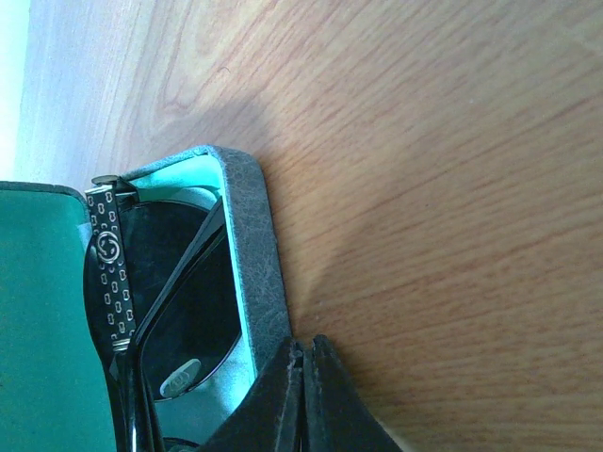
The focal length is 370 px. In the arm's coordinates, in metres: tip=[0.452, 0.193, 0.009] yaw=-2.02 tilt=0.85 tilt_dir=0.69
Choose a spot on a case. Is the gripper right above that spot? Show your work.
Case: at (51, 346)
Spot straight below the gripper: (306, 349)
Gap right in the image ≈ -0.062 m
Gap up in the image ≈ -0.005 m
Image right, in the arm's axes = (cos(yaw), sin(yaw)) = (cos(-2.02), sin(-2.02)) = (-0.434, -0.901)
Image up, in the arm's axes = (-sin(yaw), cos(yaw)) = (0.901, -0.434)
Move = gap right * image right + gap up * image up = -0.062 * (-0.434, -0.901) + (-0.005) * (0.901, -0.434) = (0.022, 0.058) m
Goal = tip + move = (0.452, 0.193) + (0.022, 0.058) = (0.474, 0.251) m
Length of the move = sqrt(0.022^2 + 0.058^2) = 0.062 m
Lined up (within 0.02 m)? 0.062 >= 0.02, so no
